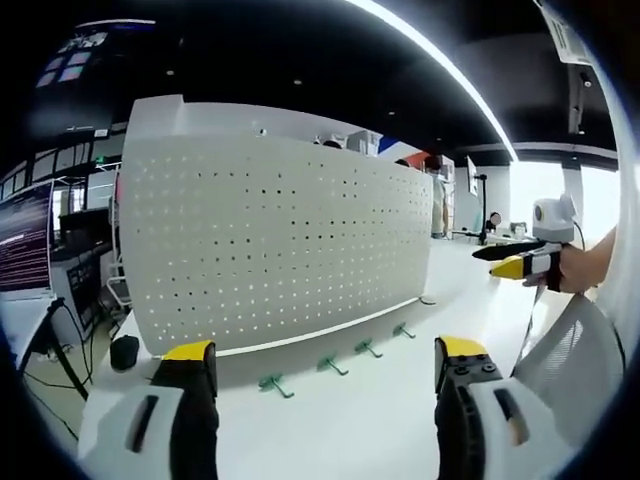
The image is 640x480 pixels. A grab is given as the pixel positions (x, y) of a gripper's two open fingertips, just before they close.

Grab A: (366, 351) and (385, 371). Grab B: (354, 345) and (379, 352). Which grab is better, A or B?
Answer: B

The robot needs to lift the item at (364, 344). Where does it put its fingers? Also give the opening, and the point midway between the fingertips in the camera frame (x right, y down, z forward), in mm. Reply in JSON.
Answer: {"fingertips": [[357, 339], [375, 362]], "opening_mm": 79, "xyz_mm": [78, 197, 353]}

